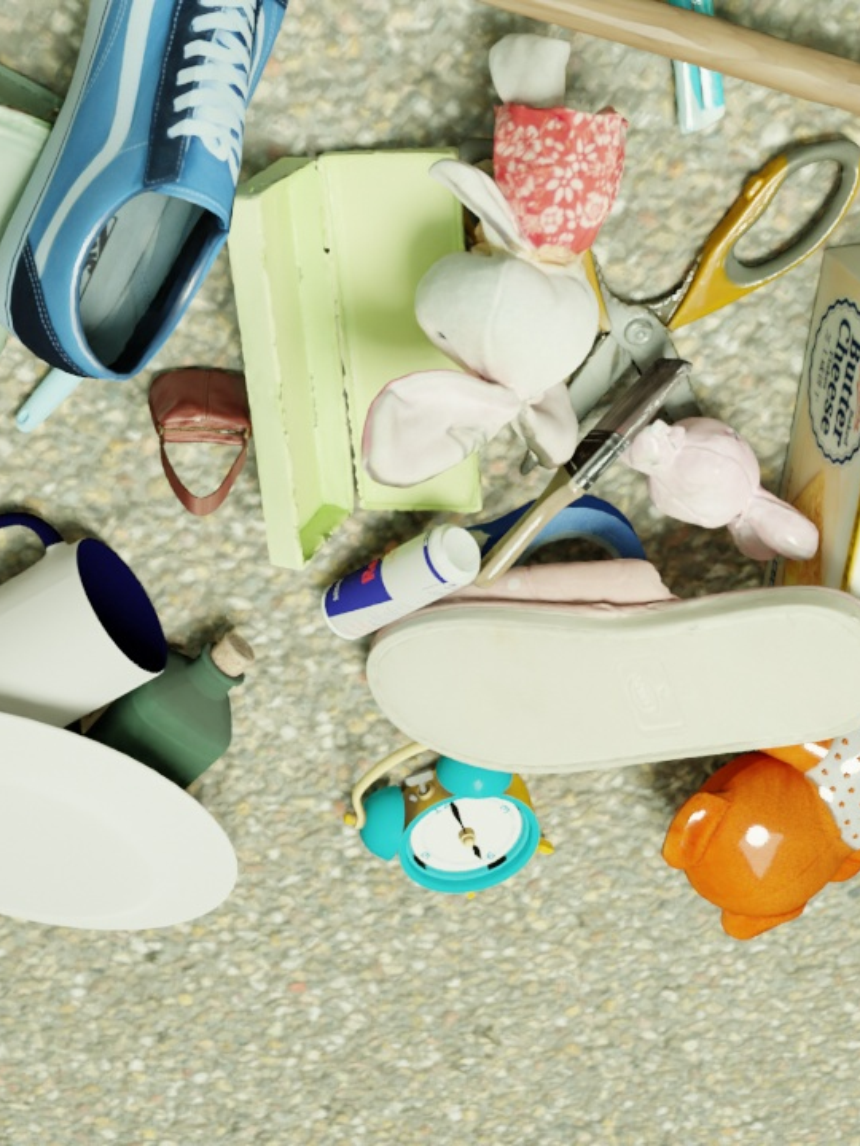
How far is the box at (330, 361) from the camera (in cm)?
69.5
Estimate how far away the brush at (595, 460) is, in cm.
71.8
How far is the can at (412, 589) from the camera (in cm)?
74.7
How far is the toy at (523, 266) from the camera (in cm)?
63.6
